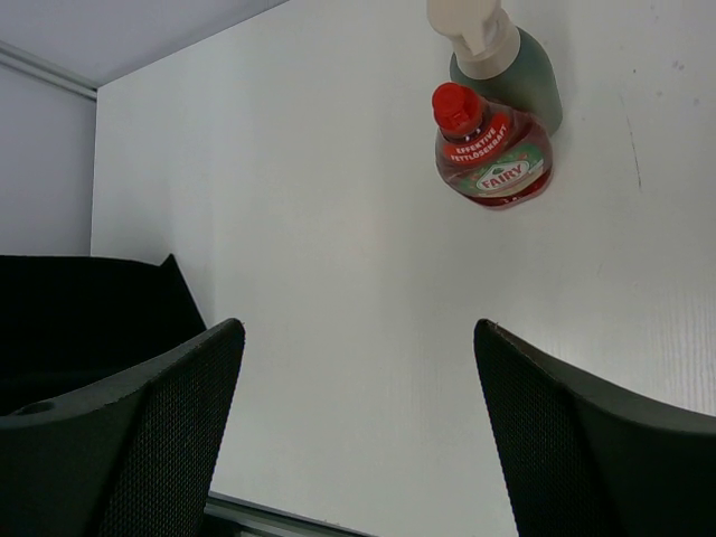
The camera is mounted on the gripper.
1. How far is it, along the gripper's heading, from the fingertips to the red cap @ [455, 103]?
0.169 meters
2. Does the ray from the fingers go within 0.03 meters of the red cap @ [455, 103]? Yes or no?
no
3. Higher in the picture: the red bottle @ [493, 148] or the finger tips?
the red bottle @ [493, 148]
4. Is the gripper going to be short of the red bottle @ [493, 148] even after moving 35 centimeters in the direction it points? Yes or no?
no
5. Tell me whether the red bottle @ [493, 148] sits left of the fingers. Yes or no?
no
